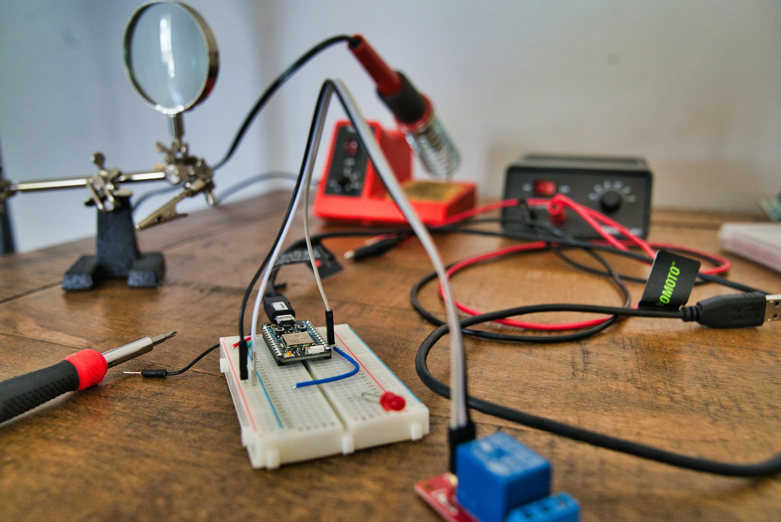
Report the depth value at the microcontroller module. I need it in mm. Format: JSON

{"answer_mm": 280}

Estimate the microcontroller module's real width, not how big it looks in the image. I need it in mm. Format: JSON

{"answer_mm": 17}

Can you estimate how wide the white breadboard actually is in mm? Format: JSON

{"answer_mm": 45}

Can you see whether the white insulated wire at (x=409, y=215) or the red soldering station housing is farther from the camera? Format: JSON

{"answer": "red soldering station housing"}

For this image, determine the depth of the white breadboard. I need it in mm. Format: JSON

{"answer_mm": 239}

